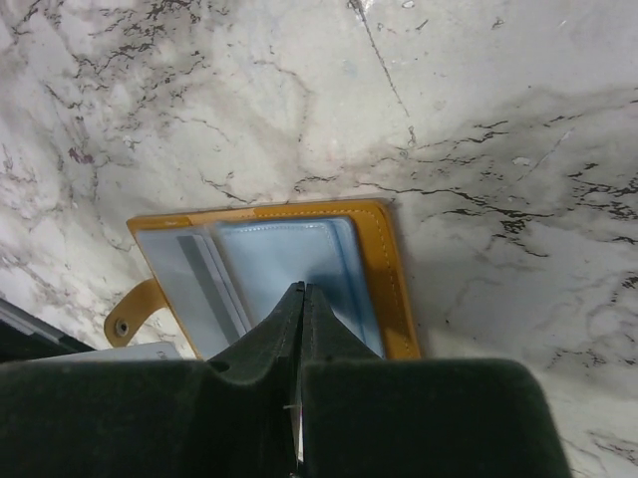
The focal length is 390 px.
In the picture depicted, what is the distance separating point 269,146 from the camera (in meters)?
0.14

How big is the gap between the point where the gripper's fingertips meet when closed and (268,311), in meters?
0.03

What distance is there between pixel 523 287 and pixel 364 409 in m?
0.10

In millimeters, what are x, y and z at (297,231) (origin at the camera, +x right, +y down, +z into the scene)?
(-9, -4, 143)

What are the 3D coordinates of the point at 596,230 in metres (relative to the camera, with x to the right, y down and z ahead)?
(0.067, -0.003, 0.094)

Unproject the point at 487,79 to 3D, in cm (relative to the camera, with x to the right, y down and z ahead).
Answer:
(3.9, -3.8, 9.1)

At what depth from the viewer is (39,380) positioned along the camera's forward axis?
3.3 centimetres

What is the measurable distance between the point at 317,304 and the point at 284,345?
0.03 meters

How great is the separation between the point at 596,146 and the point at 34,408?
106mm

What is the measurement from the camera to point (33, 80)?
206 mm

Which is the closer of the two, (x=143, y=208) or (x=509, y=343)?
(x=509, y=343)

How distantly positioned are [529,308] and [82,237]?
0.28 meters

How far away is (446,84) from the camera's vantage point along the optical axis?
0.10 meters

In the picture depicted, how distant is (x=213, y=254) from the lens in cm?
17.7

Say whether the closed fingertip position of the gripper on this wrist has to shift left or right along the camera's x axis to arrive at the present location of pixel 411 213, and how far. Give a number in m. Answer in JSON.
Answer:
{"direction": "right", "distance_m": 0.033}

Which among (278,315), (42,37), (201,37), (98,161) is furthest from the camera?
(98,161)

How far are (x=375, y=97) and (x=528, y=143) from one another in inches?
1.63

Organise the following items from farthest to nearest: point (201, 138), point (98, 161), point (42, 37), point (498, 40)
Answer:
point (98, 161)
point (42, 37)
point (201, 138)
point (498, 40)

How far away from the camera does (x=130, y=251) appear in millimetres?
243

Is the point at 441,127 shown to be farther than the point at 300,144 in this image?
No

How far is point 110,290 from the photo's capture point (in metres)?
0.30

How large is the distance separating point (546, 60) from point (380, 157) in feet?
0.16

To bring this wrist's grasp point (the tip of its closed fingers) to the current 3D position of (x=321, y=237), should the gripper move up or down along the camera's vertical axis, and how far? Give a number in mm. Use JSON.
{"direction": "up", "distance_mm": 21}

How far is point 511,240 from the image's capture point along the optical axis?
107 mm

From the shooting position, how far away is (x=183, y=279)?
20.2cm

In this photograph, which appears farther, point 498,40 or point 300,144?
point 300,144

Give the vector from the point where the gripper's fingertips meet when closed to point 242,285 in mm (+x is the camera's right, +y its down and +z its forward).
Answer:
(-30, 0, 28)
